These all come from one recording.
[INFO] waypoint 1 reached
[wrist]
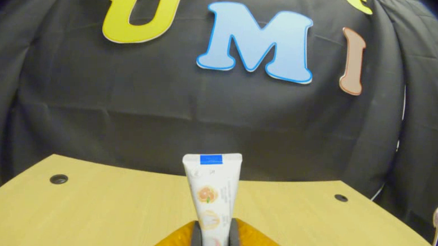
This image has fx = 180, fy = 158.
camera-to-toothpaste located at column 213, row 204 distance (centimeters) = 10.0
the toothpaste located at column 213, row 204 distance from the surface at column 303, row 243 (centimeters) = 33.1
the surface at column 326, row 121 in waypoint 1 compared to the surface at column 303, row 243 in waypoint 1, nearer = surface at column 303, row 243 in waypoint 1
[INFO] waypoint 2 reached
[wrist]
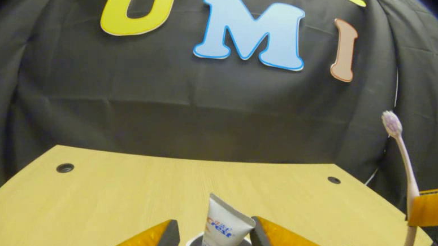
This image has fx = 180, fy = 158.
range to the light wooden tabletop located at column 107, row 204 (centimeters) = 28.4
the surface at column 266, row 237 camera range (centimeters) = 9.6
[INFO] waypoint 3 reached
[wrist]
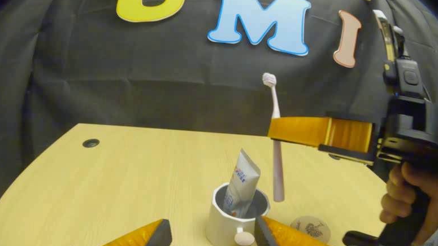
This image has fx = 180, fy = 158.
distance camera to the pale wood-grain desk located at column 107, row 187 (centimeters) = 31.4
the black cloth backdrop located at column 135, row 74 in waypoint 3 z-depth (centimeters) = 63.6
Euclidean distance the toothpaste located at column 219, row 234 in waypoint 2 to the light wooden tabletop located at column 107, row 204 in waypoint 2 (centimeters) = 30.1
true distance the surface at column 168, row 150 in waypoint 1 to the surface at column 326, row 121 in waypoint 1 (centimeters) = 55.5
